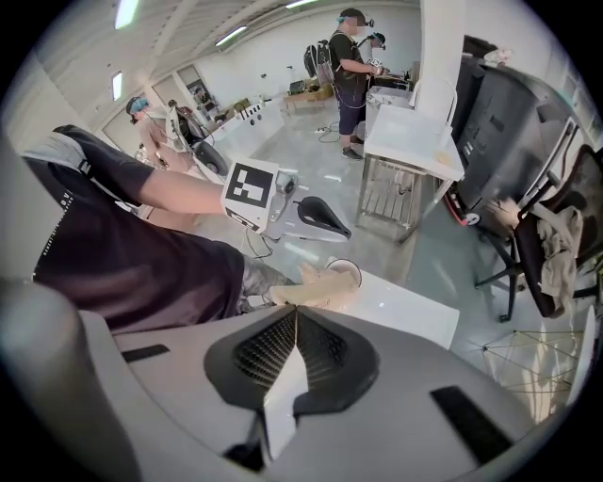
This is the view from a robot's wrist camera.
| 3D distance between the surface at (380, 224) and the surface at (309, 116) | 2.96 m |
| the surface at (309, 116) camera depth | 2.59 m |
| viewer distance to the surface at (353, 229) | 1.25 m |
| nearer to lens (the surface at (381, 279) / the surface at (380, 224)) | the surface at (381, 279) |
